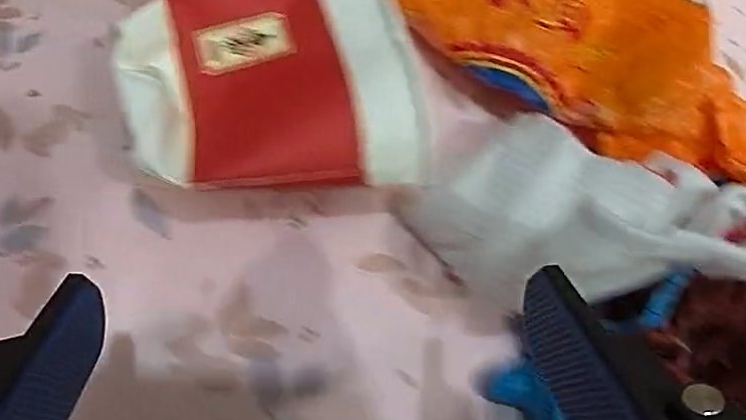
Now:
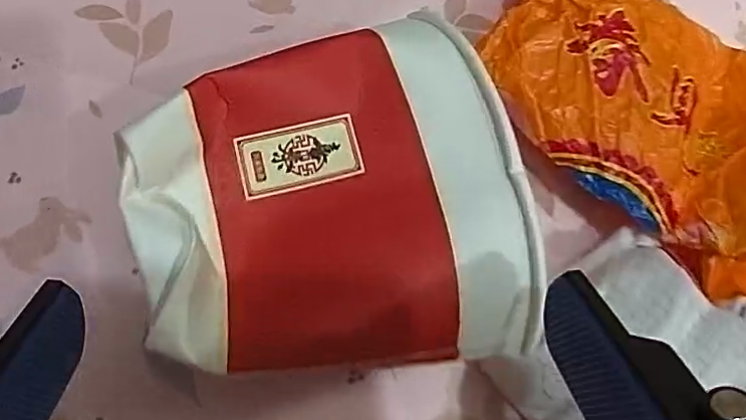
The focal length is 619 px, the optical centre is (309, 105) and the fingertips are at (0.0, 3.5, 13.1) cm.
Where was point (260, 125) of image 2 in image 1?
[215, 22]
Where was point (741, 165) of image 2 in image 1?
[629, 63]
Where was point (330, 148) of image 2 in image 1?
[268, 37]
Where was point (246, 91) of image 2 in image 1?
[205, 1]
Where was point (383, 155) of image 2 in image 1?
[306, 41]
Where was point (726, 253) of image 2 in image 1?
[618, 129]
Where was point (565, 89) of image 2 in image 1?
[460, 5]
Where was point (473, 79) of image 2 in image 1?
out of view
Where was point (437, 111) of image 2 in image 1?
[345, 11]
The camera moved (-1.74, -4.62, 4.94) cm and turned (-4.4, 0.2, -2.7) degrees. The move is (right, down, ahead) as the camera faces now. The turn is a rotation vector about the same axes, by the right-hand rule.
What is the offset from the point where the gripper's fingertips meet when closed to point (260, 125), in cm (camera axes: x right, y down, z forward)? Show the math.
Match in image 1: (215, 22)
Lens distortion: small
Without the rotation = (215, 22) rotated by (4.4, -0.2, 2.7) degrees = (217, -32)
Parallax in y = -32 - 125 = -157 px
Pixels from centre = -32 - 105 = -137 px
Depth = (focal length · move down - pixels from centre · move ahead) / parallax = (619 · (-4.62) - (-137) · 4.94) / (-157) = (-2859.78 - (-676.78)) / (-157) = -2183 / (-157) = 13.9 cm
Right of the camera = (x - centre x) · depth / focal length = (260 - 309) · 13.9 / 619 = -1.1 cm
Down from the camera = (y - centre y) · depth / focal length = (125 - 105) · 13.9 / 619 = 0.4 cm
Offset = (right, down, depth) - fingertips = (-1.1, 0.4, 13.9) - (0.0, 3.5, 13.1) = (-1.1, -3.1, 0.8) cm
Would the fingertips close on that exact spot? no
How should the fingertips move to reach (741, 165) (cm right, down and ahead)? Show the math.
Match in image 1: (629, 63)
Lens distortion: too large to triangulate
Depth by eye ≈ 16.4 cm
Right of the camera ≈ 14.0 cm
Down from the camera ≈ 1.9 cm
Offset = (right, down, depth) - fingertips = (14.0, 1.9, 16.4) - (0.0, 3.5, 13.1) = (14.0, -1.6, 3.3) cm
Would the fingertips close on that exact spot? no
